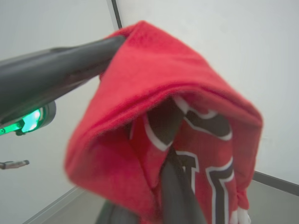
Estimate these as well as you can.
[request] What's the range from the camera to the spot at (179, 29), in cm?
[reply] 60.0
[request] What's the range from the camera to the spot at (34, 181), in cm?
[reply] 64.0
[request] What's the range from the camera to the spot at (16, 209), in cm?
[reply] 60.1
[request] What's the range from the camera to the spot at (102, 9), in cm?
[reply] 76.5
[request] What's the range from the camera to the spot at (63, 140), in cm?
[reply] 70.7
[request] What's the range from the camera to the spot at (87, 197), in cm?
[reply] 73.6
